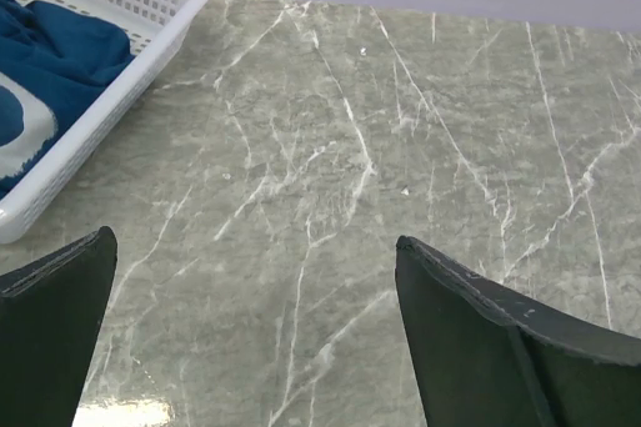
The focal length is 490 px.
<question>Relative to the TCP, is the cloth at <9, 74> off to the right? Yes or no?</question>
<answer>no</answer>
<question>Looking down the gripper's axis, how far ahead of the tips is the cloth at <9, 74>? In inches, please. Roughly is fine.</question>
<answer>9in</answer>
